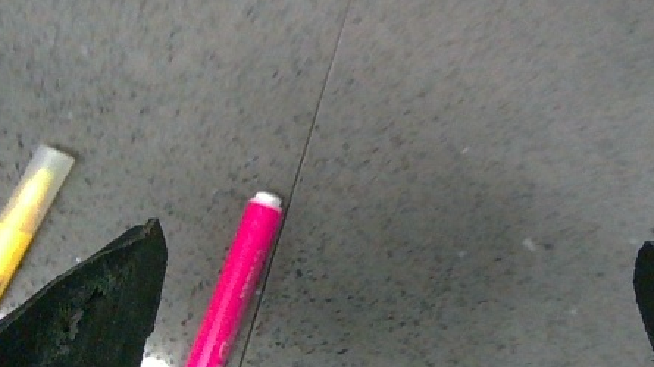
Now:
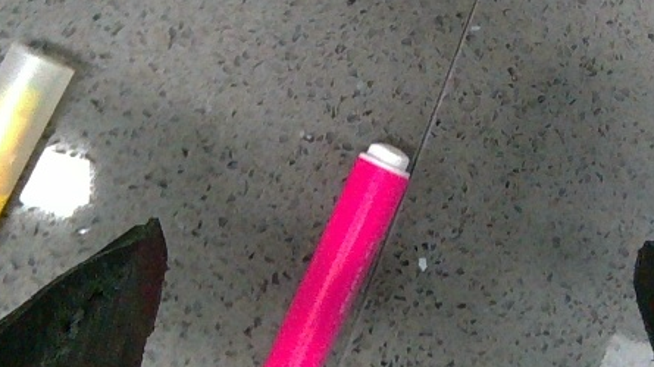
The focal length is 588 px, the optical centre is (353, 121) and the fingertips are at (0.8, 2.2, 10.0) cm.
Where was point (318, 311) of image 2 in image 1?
[227, 303]
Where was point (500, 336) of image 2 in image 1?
[358, 321]
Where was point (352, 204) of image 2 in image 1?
[246, 229]
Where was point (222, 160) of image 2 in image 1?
[165, 210]
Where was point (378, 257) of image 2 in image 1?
[268, 268]
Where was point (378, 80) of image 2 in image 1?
[260, 155]
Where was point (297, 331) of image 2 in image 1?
[213, 316]
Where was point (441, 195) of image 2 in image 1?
[307, 226]
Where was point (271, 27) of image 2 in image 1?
[192, 128]
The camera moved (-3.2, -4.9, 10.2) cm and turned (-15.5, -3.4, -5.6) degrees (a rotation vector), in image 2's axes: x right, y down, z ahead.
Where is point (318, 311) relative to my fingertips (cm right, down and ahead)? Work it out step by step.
Same point in image 1: (227, 303)
Lens distortion: small
Corrected for the turn = (227, 303) rotated by (15.5, 3.4, 5.6) degrees = (259, 127)
Disparity in y = 127 − 311 = -184 px
Pixels from centre = 127 − 121 = 6 px
Depth = (focal length × move down − pixels from centre × move ahead) / disparity = (588 × (-4.9) − 6 × 10.2) / (-184) = (-2881.2 − 61.2) / (-184) = -2942.4 / (-184) = 16.0 cm
Right of the camera = (x − centre x) × depth / focal length = (318 − 353) × 16.0 / 588 = -1.0 cm
Down from the camera = (y − centre y) × depth / focal length = (311 − 121) × 16.0 / 588 = 5.2 cm
From the fingertips = (right, down, depth) − fingertips = (-1.0, 5.2, 16.0) − (0.8, 2.2, 10.0) = (-1.8, 3.0, 6.0) cm
Between the fingers? no
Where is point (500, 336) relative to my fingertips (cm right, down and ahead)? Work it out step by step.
Same point in image 1: (358, 321)
Lens distortion: small
Corrected for the turn = (358, 321) rotated by (15.5, 3.4, 5.6) degrees = (381, 156)
Disparity in y = 156 − 336 = -180 px
Pixels from centre = 156 − 121 = 35 px
Depth = (focal length × move down − pixels from centre × move ahead) / disparity = (588 × (-4.9) − 35 × 10.2) / (-180) = (-2881.2 − 357) / (-180) = -3238.2 / (-180) = 18.0 cm
Right of the camera = (x − centre x) × depth / focal length = (500 − 353) × 18.0 / 588 = 4.5 cm
Down from the camera = (y − centre y) × depth / focal length = (336 − 121) × 18.0 / 588 = 6.6 cm
From the fingertips = (right, down, depth) − fingertips = (4.5, 6.6, 18.0) − (0.8, 2.2, 10.0) = (3.7, 4.4, 8.0) cm
Between the fingers? no
